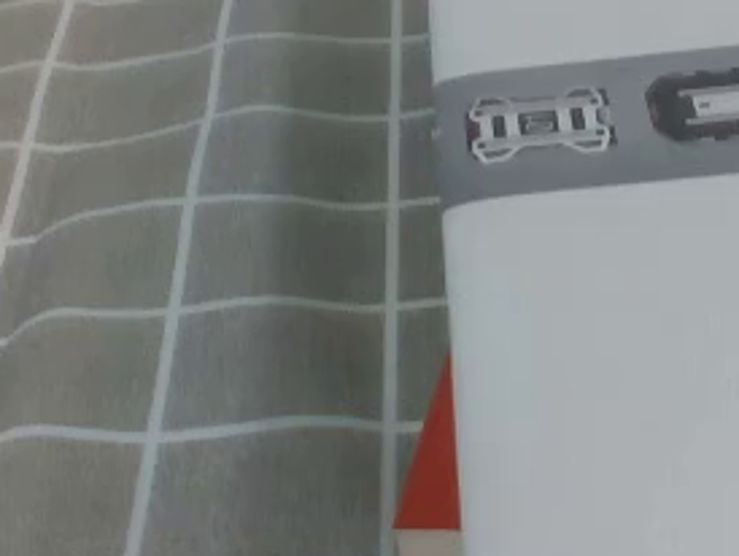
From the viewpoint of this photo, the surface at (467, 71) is 0.32 meters away.
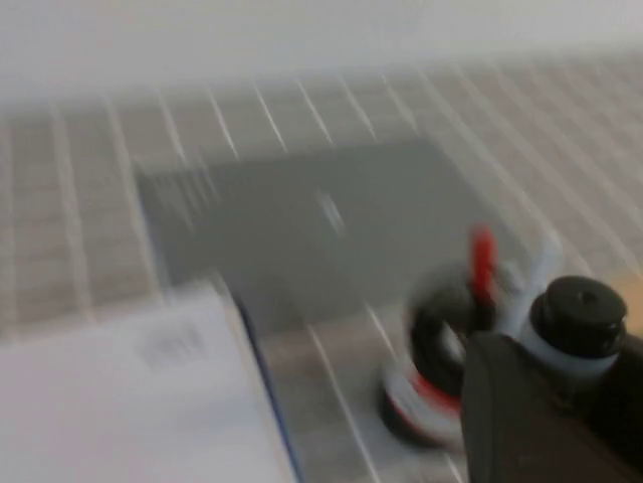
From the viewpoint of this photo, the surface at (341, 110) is 0.63 meters away.
